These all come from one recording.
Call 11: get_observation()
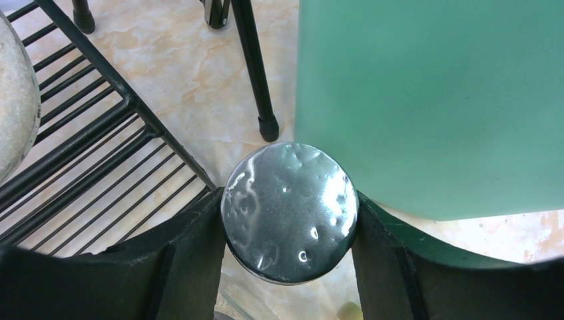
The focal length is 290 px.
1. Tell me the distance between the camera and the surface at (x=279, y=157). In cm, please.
12 cm
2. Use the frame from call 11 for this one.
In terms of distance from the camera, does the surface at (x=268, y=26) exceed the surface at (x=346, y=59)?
yes
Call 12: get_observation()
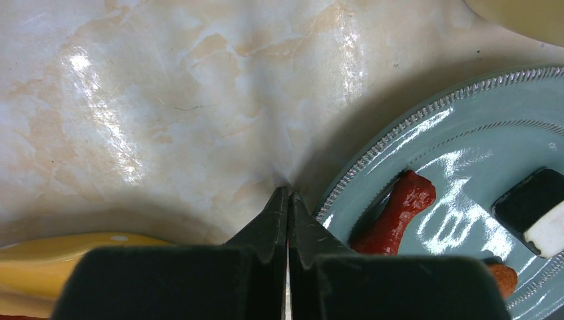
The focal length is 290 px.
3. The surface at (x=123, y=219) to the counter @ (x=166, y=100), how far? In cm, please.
7 cm
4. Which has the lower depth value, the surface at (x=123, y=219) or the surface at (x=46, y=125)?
the surface at (x=46, y=125)
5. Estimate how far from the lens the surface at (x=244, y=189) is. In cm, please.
15 cm
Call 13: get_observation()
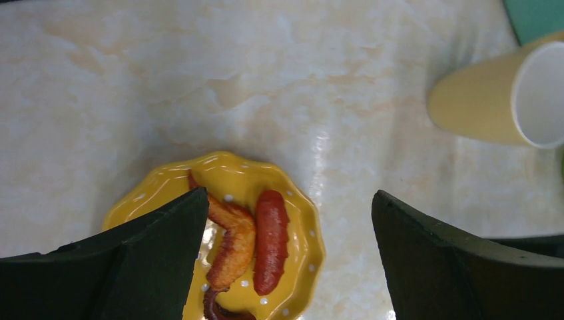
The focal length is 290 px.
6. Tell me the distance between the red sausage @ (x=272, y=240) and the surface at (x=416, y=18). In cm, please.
26 cm
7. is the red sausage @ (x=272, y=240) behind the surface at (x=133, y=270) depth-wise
yes
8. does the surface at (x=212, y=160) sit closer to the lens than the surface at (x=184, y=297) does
no
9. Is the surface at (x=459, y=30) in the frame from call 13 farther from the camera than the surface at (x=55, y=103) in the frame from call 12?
yes
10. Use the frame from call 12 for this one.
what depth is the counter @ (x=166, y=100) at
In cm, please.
12 cm
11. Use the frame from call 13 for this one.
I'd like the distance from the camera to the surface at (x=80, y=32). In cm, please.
22 cm
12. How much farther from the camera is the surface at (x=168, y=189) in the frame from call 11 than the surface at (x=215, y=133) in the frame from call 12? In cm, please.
14 cm
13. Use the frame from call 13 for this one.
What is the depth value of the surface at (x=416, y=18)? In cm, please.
29 cm
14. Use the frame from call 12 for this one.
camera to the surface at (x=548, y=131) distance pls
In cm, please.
15 cm
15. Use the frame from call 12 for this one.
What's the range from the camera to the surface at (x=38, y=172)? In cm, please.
12 cm
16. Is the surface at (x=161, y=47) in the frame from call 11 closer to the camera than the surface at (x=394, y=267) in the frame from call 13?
no
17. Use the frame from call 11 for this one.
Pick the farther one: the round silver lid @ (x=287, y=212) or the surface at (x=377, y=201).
the surface at (x=377, y=201)
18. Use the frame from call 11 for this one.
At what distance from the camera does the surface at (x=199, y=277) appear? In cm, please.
10 cm
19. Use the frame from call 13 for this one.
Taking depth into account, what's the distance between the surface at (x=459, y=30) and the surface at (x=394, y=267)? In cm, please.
31 cm
